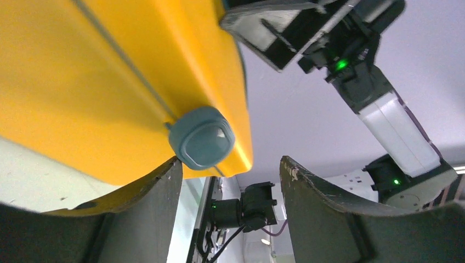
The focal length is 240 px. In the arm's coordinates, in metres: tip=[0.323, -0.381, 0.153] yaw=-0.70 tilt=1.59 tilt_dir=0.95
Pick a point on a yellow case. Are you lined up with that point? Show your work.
Yellow case: pixel (113, 65)
Going straight down, the gripper lands at: (39, 193)
Offset right in the image: about -0.077 m (measured in the arm's xy plane; from this camera angle, the point appears right of the landing spot)
Offset up in the image: about 0.004 m
Image right, in the arm's axes = (cos(yaw), sin(yaw)) = (cos(-0.70), sin(-0.70)) = (0.765, -0.644)
Image up, in the arm's axes = (-sin(yaw), cos(yaw)) = (0.644, 0.765)
Move = offset right * image right + offset up * image up = -0.077 * (0.765, -0.644) + 0.004 * (0.644, 0.765) = (-0.056, 0.053) m
New position = tip + move = (0.323, -0.381) + (-0.056, 0.053) = (0.267, -0.328) m
Length of the move = sqrt((-0.056)^2 + 0.053^2) = 0.077 m
Lined up (within 0.02 m)? 0.077 >= 0.02, so no
